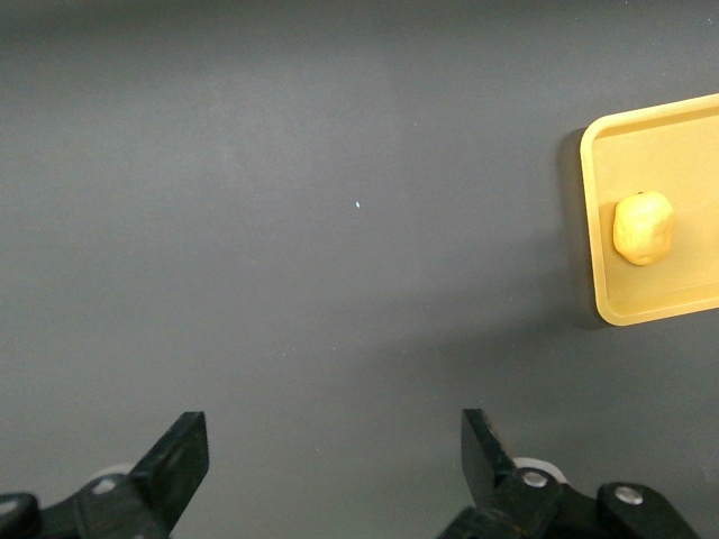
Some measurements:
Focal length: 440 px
Measured point to point, the tray at column 597, row 225 and the potato at column 642, row 229 are 4.8 centimetres apart.
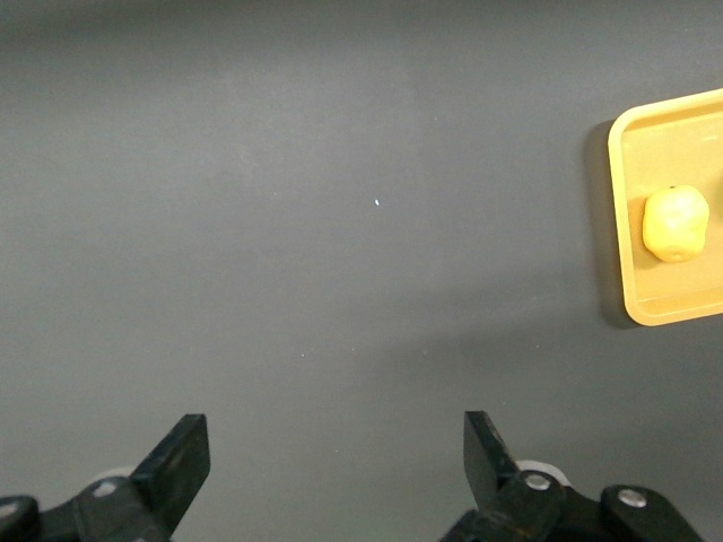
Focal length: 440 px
Measured point to point, point column 45, row 34 and the potato at column 676, row 223 are 76.1 centimetres apart.
